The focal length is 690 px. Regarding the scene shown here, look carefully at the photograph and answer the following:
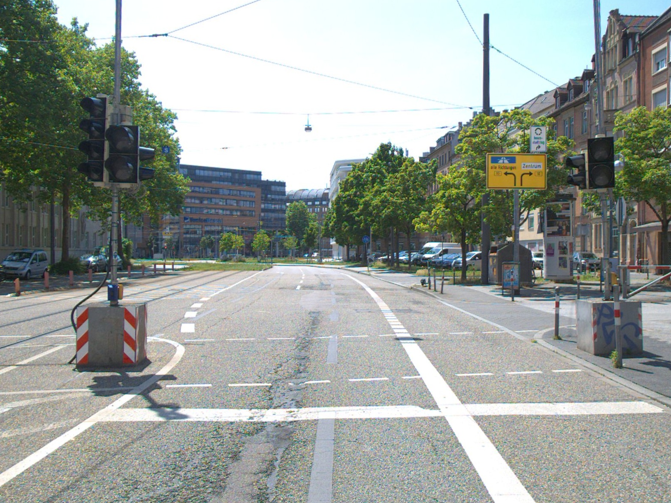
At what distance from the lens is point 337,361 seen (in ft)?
32.7

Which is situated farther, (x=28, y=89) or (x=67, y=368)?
(x=28, y=89)

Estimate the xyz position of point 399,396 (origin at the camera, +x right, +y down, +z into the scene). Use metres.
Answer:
(0.70, 1.51, 7.57)

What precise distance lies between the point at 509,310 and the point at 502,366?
9.81 m

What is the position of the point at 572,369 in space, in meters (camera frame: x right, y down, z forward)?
(3.13, 1.49, 9.04)

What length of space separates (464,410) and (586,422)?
115 centimetres

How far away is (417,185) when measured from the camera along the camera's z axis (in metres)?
56.1

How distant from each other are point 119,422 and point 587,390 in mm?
4966

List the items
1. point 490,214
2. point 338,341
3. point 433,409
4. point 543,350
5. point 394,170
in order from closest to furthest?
point 433,409, point 543,350, point 338,341, point 490,214, point 394,170

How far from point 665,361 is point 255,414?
598 cm

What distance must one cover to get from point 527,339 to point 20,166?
145ft

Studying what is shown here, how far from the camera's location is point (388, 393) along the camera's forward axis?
25.2ft

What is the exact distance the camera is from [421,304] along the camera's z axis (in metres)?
21.5

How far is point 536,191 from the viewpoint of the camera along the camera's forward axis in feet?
88.7

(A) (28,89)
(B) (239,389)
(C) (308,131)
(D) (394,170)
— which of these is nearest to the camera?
(B) (239,389)

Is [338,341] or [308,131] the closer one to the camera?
[338,341]

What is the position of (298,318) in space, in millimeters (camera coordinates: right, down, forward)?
(-849, 1497, 16175)

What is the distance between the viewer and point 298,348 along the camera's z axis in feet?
37.2

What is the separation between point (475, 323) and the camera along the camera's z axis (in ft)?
49.1

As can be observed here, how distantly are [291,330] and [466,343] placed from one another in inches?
142

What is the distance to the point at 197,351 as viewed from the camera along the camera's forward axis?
10784 mm

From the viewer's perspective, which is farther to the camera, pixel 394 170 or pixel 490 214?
pixel 394 170

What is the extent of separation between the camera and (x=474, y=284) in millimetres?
31409
